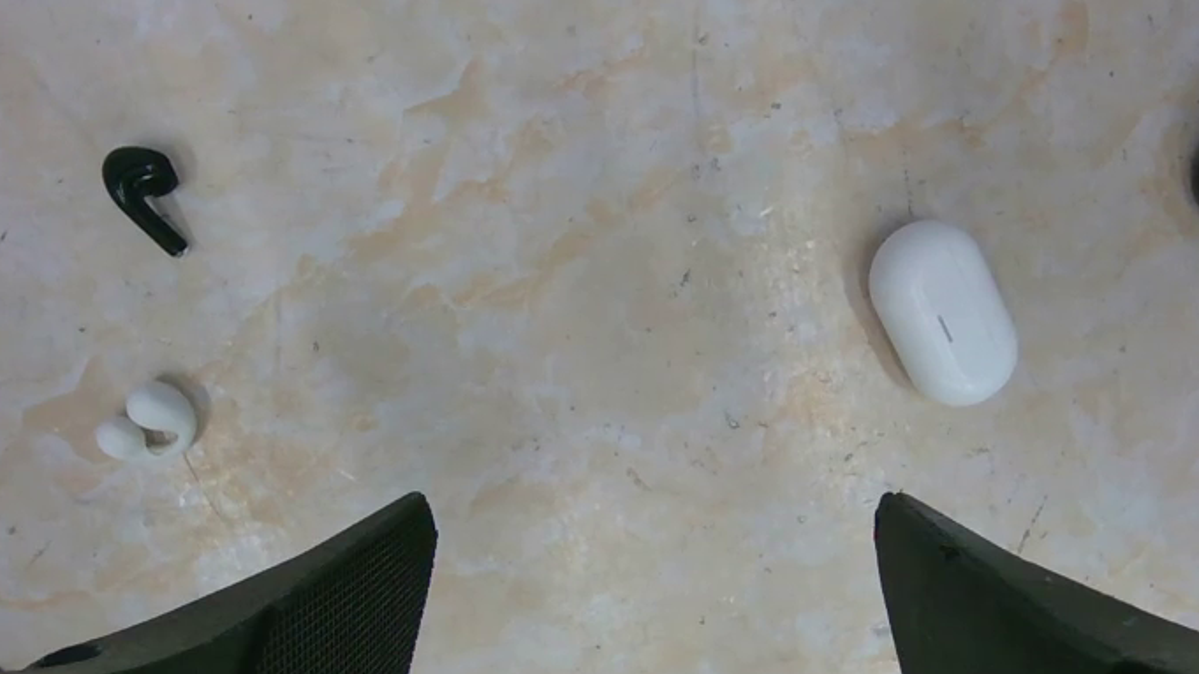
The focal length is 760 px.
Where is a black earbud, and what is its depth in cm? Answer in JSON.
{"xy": [136, 168], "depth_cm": 21.4}
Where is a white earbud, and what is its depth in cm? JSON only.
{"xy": [157, 407], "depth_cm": 22.8}
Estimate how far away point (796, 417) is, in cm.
27.5
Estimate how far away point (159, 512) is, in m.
0.244
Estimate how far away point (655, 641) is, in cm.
28.2
